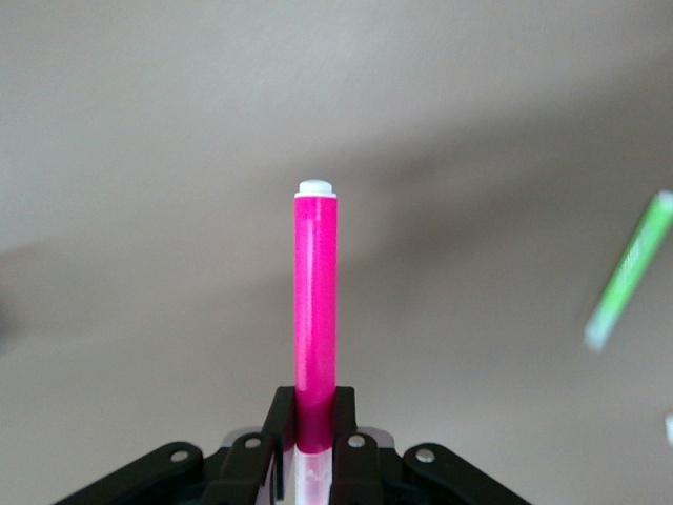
Question: depth check: the surface at (303, 420) vs the surface at (49, 163), which is farther
Answer: the surface at (49, 163)

Question: Measure how far the surface at (49, 163) and the surface at (616, 71) are from each other. No need to be exact.
Answer: approximately 43cm

Question: Please estimate how far the surface at (148, 210) lies from the surface at (78, 17). No need to be exact.
Answer: approximately 14cm

Question: Could you estimate how far the surface at (616, 71) is from the camera? No need to be exact.
Answer: approximately 28cm

Question: The surface at (78, 17) — depth? No need to be exact.
Answer: approximately 28cm

Question: Straight-line distance, the surface at (565, 33) to the surface at (571, 201)? No need to be exact.
Answer: approximately 12cm

Question: From the camera's point of view, is the surface at (565, 33) more than 10cm away? Yes or no?
Answer: yes

